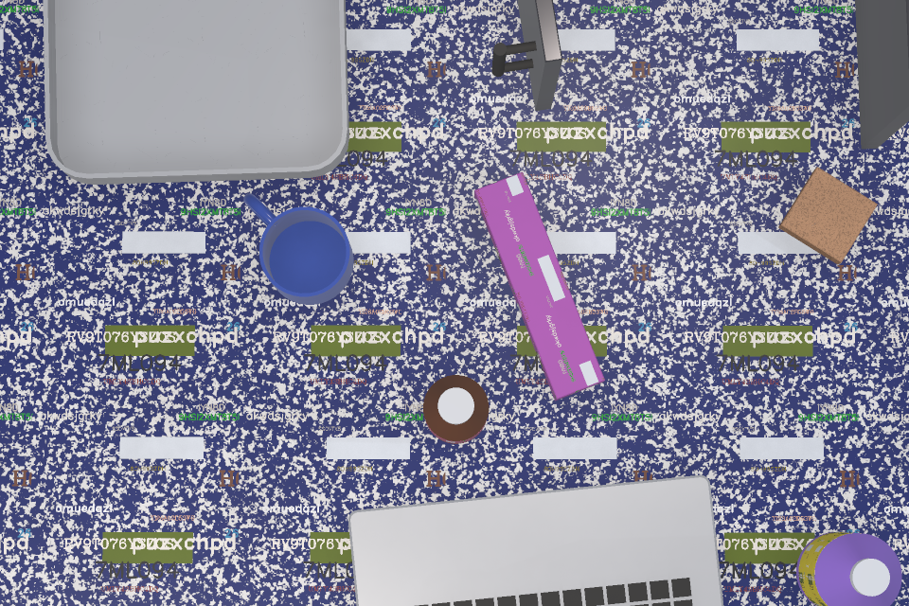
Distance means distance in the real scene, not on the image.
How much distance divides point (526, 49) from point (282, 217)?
0.258 metres

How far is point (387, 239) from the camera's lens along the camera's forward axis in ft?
7.324

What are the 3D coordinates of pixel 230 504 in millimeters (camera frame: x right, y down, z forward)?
(-196, 176, 2213)

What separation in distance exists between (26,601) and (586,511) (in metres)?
0.494

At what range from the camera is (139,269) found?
7.317ft

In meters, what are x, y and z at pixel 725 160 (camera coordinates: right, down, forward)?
(0.240, -0.126, 2.238)

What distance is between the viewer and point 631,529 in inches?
86.58

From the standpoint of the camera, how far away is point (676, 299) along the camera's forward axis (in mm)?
2228

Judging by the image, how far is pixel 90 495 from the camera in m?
2.214

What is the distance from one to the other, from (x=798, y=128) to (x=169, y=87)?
55.9 cm

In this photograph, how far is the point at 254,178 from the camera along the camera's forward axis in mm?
2229

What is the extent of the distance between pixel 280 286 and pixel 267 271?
0.017m

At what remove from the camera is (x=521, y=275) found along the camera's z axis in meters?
2.191

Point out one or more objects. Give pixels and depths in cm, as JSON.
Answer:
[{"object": "bottle", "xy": [455, 409], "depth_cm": 208.2}]

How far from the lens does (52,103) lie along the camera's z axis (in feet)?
7.269
